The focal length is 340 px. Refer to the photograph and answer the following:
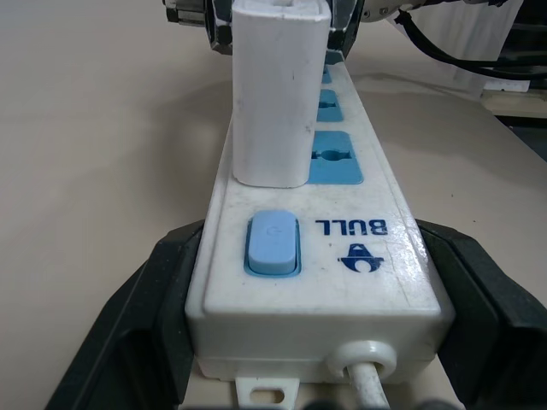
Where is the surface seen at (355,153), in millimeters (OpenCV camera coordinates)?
(28, -18, 114)

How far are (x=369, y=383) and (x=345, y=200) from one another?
0.046 m

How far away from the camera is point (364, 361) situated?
7.5 cm

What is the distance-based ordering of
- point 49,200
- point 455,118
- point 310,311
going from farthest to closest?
point 455,118 > point 49,200 > point 310,311

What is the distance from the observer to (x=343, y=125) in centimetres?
13.0

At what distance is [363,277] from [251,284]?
25mm

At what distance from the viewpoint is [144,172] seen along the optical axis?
0.153 meters

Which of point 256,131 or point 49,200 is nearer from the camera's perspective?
point 256,131

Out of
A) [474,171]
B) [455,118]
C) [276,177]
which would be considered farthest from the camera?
[455,118]

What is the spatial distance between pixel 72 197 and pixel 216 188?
0.248 feet

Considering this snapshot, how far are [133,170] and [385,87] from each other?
0.643 feet

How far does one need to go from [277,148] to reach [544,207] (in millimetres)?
146

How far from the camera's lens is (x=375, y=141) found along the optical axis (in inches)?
4.77

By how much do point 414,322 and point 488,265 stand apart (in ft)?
0.064

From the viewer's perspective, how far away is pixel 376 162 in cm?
11.0

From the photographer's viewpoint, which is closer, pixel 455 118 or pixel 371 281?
pixel 371 281

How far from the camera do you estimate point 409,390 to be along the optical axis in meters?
0.089

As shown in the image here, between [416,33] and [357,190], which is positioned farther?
[416,33]

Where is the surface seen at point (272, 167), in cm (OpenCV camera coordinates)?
(0.0, -1.1, 9.3)

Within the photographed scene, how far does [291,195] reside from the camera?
9.5cm

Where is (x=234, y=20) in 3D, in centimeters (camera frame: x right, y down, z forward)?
(-0.8, -4.0, 7.1)

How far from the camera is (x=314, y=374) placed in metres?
0.083

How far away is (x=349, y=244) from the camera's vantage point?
0.270 feet
